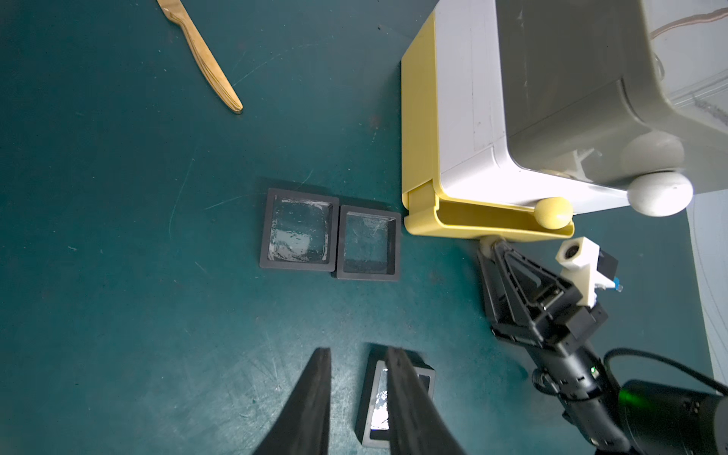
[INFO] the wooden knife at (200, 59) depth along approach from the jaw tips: 8.7 in
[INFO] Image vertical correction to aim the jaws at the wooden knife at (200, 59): up
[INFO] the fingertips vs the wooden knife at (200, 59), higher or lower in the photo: lower
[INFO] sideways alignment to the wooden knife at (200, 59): 6.0 in left
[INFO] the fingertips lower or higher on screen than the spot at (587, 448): higher
